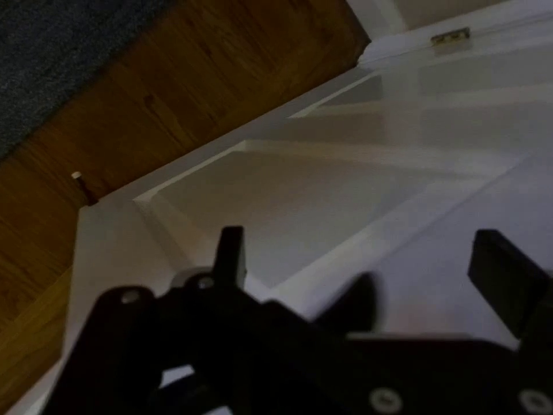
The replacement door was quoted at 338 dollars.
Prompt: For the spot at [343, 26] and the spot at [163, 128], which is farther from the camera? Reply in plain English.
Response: Of the spot at [343, 26] and the spot at [163, 128], the camera is farther from the spot at [343, 26].

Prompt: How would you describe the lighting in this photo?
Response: Dim and shadowy

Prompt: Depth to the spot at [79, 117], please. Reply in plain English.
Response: From the viewpoint of this photo, the spot at [79, 117] is 0.929m away.

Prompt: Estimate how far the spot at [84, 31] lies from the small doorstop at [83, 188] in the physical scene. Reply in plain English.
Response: Taking depth into account, the small doorstop at [83, 188] and the spot at [84, 31] are 0.335m apart.

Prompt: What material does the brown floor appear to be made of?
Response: Wood or wood-look flooring

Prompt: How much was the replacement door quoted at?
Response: The replacement door was quoted at 338 dollars.

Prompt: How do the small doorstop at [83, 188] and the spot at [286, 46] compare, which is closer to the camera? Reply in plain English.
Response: Out of the small doorstop at [83, 188] and the spot at [286, 46], closest to the camera is the small doorstop at [83, 188].

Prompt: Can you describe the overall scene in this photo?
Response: A white paneled door fills much of the tilted view, with a brassy hinge near the top right and a small white-tipped doorstop near its lower edge. Beyond it are a brown wood-look floor and a dark bluish-grey carpet or rug in the top left corner. Black gripper parts with visible screws cover the bottom of the picture.

